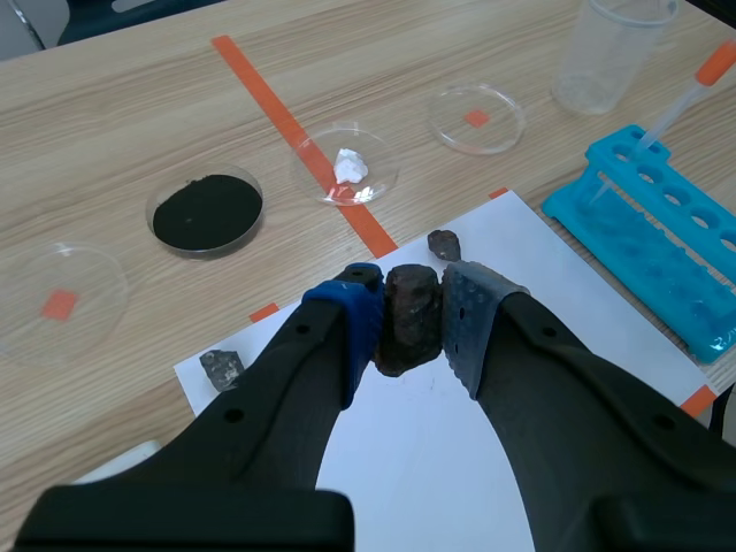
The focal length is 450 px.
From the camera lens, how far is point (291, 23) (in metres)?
0.487

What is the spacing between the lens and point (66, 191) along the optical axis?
1.157ft

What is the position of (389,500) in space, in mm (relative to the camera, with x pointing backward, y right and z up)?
(-252, 10, -121)

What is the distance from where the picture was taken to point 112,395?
0.898 ft

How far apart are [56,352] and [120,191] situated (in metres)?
0.136

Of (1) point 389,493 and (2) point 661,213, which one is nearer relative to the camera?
(1) point 389,493

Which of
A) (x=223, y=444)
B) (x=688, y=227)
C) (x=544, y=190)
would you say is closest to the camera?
(x=223, y=444)

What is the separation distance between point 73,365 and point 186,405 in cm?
8.0

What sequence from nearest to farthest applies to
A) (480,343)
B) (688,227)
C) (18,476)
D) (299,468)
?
1. (299,468)
2. (480,343)
3. (18,476)
4. (688,227)

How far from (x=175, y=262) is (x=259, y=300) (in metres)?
0.070

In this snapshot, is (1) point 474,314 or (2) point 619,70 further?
(2) point 619,70

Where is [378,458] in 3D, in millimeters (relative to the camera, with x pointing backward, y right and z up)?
(-264, 4, -102)

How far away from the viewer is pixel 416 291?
12.9cm

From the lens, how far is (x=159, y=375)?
11.09 inches

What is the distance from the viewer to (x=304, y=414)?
3.61 inches

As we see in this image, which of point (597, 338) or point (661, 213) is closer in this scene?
point (661, 213)

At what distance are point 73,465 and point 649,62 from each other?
626mm

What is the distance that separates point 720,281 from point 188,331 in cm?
38.4

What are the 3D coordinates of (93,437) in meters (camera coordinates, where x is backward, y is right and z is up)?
(-0.261, -0.162, -0.089)

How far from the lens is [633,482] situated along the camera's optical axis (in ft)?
0.231

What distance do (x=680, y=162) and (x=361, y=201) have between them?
0.295m

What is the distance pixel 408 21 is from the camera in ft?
1.646

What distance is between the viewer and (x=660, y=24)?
35.0cm
